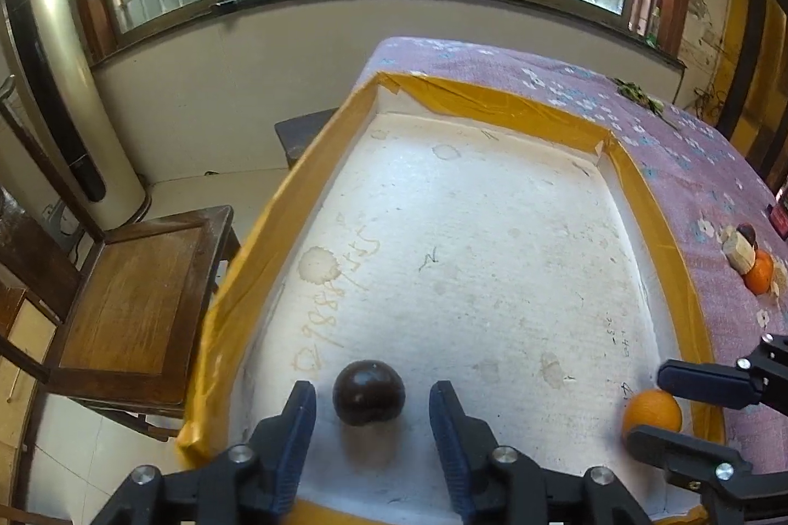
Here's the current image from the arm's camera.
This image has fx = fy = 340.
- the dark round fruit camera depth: 114 mm
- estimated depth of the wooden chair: 534 mm
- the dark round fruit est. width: 26 mm
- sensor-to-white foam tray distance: 182 mm
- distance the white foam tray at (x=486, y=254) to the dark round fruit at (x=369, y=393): 112 mm
